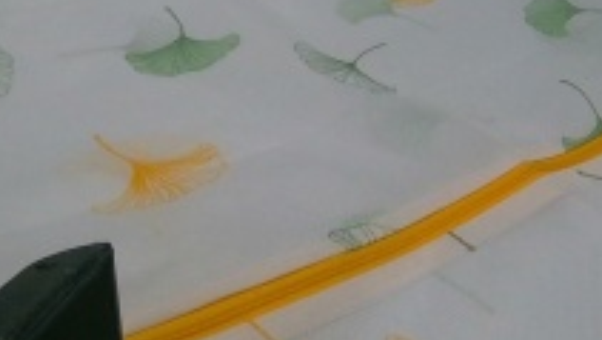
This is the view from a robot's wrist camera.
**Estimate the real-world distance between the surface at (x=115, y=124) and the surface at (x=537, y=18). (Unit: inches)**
The distance is about 10 inches.

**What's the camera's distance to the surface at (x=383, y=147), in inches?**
10 inches or so.

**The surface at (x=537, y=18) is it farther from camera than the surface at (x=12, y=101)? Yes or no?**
yes

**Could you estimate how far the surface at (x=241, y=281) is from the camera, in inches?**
Estimated at 8 inches.

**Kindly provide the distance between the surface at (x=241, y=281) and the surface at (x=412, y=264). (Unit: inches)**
2 inches or so.

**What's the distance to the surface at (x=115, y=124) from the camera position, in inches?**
10 inches.

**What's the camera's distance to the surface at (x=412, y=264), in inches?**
I'd say 8 inches.

